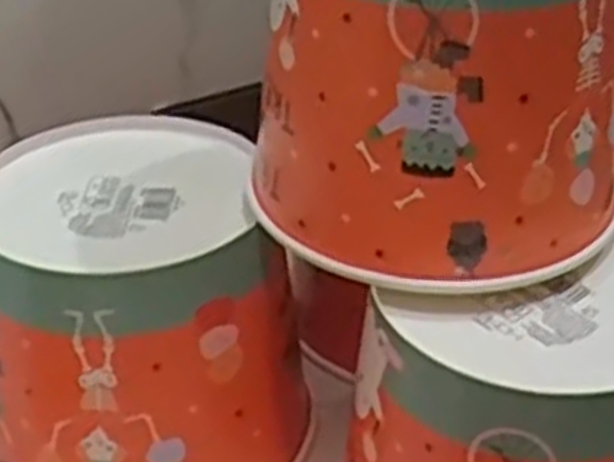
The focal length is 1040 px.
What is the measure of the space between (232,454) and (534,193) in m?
0.181

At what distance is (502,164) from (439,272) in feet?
0.158

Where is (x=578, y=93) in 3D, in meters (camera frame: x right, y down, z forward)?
(0.099, -0.050, 0.371)

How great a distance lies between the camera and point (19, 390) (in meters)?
0.443

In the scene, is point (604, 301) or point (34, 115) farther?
point (34, 115)

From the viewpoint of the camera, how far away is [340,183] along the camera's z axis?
1.278 ft

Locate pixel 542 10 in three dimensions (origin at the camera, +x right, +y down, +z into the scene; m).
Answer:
(0.080, -0.075, 0.349)

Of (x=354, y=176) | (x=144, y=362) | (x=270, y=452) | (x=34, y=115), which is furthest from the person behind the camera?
(x=34, y=115)

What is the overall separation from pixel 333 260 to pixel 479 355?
0.069 meters

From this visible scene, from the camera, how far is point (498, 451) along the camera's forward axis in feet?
1.181

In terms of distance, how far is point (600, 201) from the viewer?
0.410 meters

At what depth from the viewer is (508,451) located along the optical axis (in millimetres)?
358

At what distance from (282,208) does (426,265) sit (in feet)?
0.212

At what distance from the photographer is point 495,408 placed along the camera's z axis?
13.96 inches

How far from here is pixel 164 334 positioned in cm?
42.5

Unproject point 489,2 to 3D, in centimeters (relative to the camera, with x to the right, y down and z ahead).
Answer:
(6.1, -7.7, 34.4)

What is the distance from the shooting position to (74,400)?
0.433 metres

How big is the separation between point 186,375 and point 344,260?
0.283ft

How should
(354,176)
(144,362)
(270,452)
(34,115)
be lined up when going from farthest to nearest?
(34,115) > (270,452) > (144,362) > (354,176)

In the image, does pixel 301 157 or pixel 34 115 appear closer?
pixel 301 157

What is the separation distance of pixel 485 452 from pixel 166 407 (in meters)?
0.142

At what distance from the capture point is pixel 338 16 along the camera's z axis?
1.187 ft

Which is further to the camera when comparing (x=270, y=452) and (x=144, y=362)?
(x=270, y=452)
